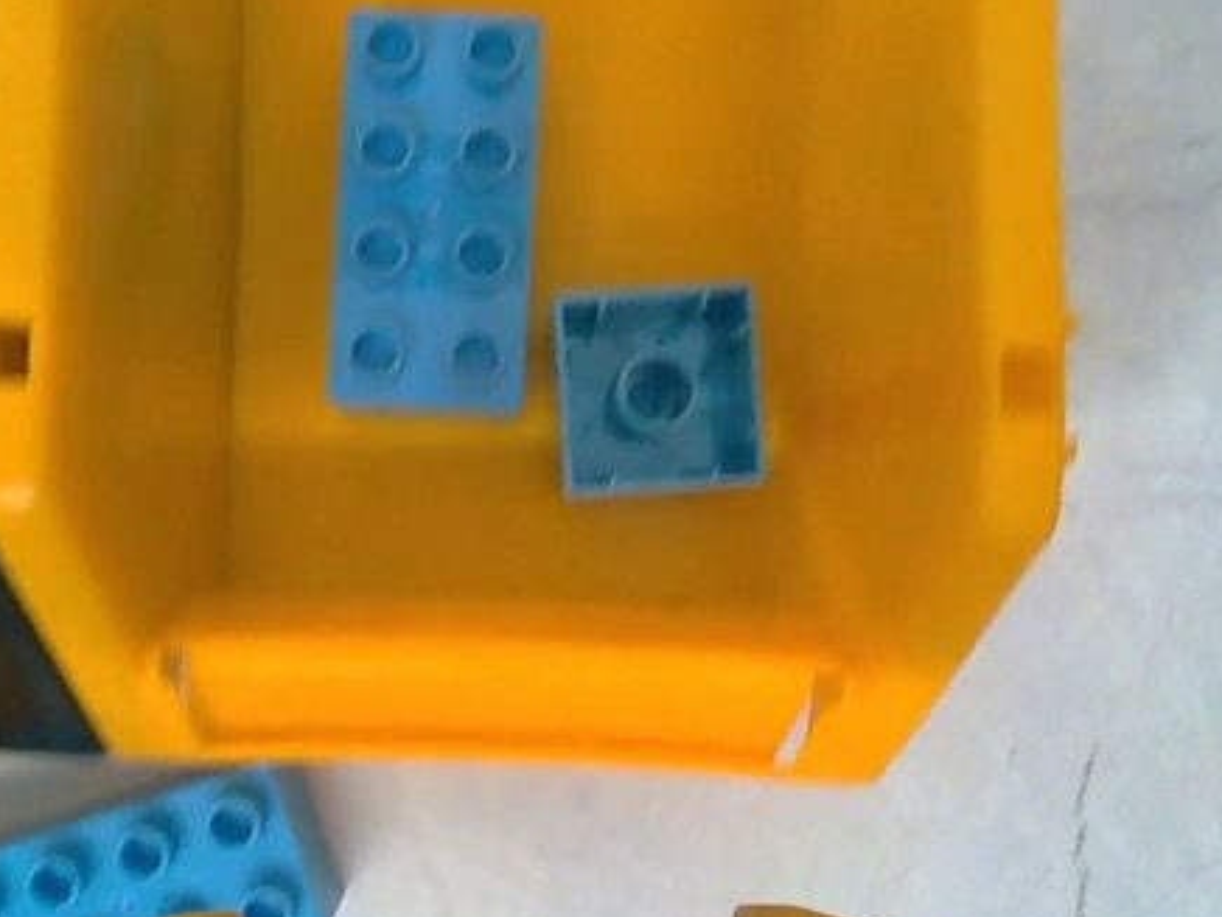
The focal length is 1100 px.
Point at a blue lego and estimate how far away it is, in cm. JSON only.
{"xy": [660, 382], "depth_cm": 17.5}
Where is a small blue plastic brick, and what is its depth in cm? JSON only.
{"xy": [441, 88], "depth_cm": 17.3}
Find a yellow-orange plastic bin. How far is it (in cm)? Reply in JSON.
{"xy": [802, 68], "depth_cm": 18.3}
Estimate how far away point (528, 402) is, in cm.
19.3
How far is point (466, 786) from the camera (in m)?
0.202
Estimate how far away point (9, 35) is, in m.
0.120
